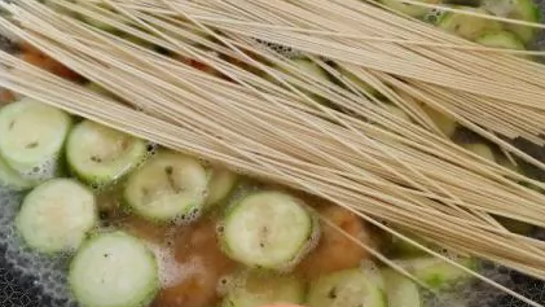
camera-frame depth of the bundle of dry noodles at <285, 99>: 46.1 cm.
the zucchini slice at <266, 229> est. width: 3.2 cm.
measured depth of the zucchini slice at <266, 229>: 45.1 cm.
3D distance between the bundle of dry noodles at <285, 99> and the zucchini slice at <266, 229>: 4.6 cm.
